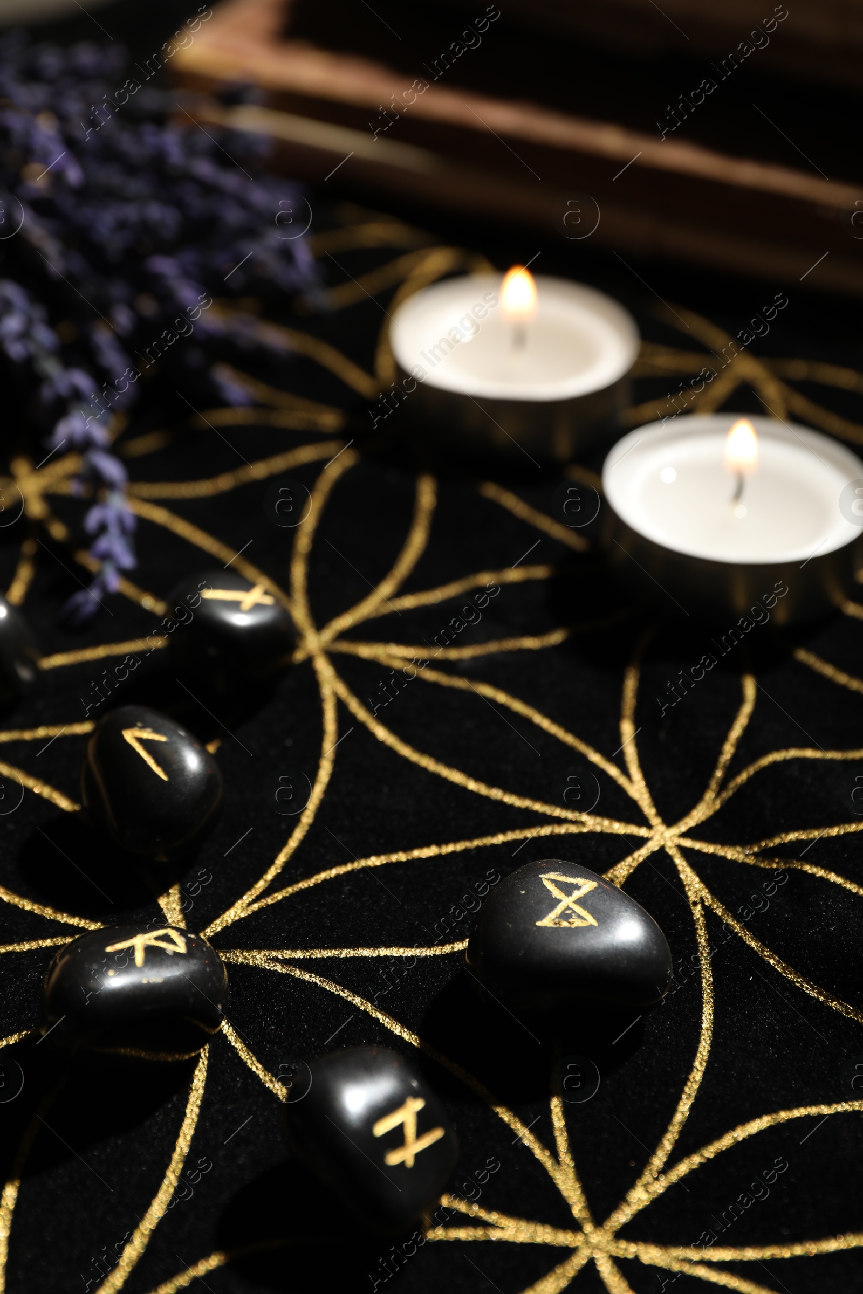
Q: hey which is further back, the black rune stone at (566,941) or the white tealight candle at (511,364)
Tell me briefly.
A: That would be the white tealight candle.
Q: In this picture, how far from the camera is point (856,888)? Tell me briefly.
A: Its depth is about 21.9 cm.
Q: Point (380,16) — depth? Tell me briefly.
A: About 34.1 cm from the camera.
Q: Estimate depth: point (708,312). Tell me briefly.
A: 31.5 cm or so.
